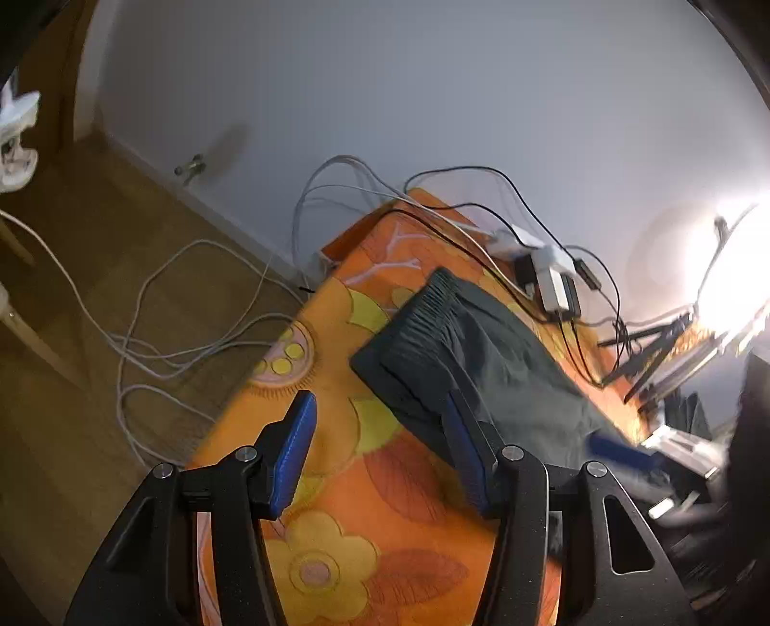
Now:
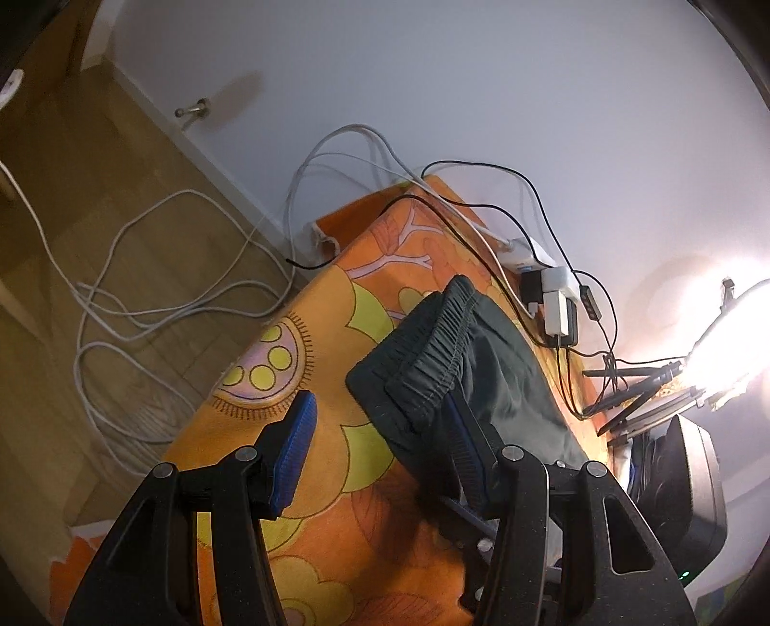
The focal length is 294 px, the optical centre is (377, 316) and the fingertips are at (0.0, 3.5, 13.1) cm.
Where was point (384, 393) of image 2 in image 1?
[382, 369]
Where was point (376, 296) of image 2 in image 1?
[370, 297]
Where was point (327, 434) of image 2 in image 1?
[337, 407]
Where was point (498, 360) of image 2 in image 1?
[486, 332]
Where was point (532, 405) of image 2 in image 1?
[537, 375]
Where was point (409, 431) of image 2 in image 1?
[410, 399]
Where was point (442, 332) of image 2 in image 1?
[423, 313]
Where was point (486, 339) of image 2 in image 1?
[469, 314]
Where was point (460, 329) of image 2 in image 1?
[442, 307]
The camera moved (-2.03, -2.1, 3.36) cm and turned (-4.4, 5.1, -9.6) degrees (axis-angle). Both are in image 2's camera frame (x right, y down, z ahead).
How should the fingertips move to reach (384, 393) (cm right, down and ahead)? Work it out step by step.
Same point in image 1: (382, 369)
Lens distortion: small
With the camera's turn undone = (382, 369) rotated by (4.4, -5.1, 9.6) degrees = (349, 344)
Parallax in y = 344 − 393 = -49 px
Pixels from centre = 344 − 316 = 28 px
Depth = (focal length × move down − pixels from centre × move ahead) / parallax = (294 × (-2.1) − 28 × 3.36) / (-49) = (-617.4 − 94.08) / (-49) = -711.48 / (-49) = 14.5 cm
Right of the camera = (x − centre x) × depth / focal length = (384 − 377) × 14.5 / 294 = 0.3 cm
Down from the camera = (y − centre y) × depth / focal length = (393 − 316) × 14.5 / 294 = 3.8 cm
Offset = (right, down, depth) − fingertips = (0.3, 3.8, 14.5) − (0.0, 3.5, 13.1) = (0.3, 0.3, 1.4) cm
Between the fingers? maybe
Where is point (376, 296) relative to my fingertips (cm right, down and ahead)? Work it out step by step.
Same point in image 1: (370, 297)
Lens distortion: small
With the camera's turn undone = (370, 297) rotated by (4.4, -5.1, 9.6) degrees = (349, 271)
Parallax in x = 349 − 376 = -27 px
Pixels from centre = 349 − 377 = -28 px
Depth = (focal length × move right − pixels from centre × move ahead) / parallax = (294 × (-2.03) − (-28) × 3.36) / (-27) = (-596.82 − (-94.08)) / (-27) = -502.74 / (-27) = 18.6 cm
Right of the camera = (x − centre x) × depth / focal length = (376 − 377) × 18.6 / 294 = -0.1 cm
Down from the camera = (y − centre y) × depth / focal length = (296 − 316) × 18.6 / 294 = -1.3 cm
Offset = (right, down, depth) − fingertips = (-0.1, -1.3, 18.6) − (0.0, 3.5, 13.1) = (-0.1, -4.8, 5.5) cm
Between the fingers? no
